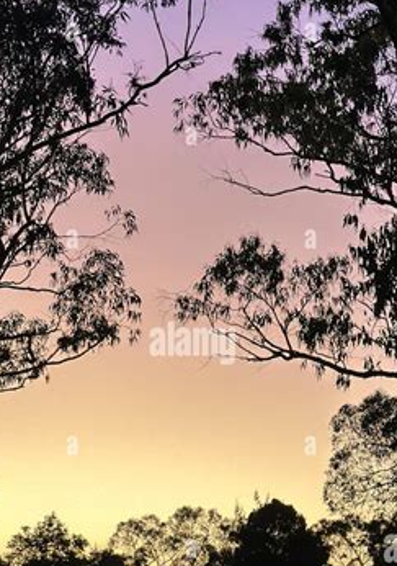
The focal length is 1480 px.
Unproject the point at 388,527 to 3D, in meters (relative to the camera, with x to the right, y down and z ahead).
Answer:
(6.53, 8.41, 50.68)

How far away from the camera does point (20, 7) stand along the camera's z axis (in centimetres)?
2691

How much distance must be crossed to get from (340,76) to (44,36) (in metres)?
5.40

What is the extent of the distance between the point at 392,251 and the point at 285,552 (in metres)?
42.5

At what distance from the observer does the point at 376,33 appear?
1034 inches

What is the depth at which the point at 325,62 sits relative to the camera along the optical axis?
26.5 metres

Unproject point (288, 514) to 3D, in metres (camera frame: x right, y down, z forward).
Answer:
(4.28, 11.00, 70.07)

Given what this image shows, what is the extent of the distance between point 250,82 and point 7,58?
4.42 meters

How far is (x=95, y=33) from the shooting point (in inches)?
1095

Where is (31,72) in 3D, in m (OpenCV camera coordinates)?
(-3.04, -3.81, 27.30)

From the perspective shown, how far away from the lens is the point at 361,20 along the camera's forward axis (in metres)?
26.7

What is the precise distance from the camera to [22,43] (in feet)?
88.5

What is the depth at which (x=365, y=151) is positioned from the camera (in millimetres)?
25525

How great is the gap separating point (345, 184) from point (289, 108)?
1870 mm

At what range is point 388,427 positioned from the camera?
39819mm

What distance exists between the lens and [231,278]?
28.0m

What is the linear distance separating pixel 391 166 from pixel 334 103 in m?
1.77
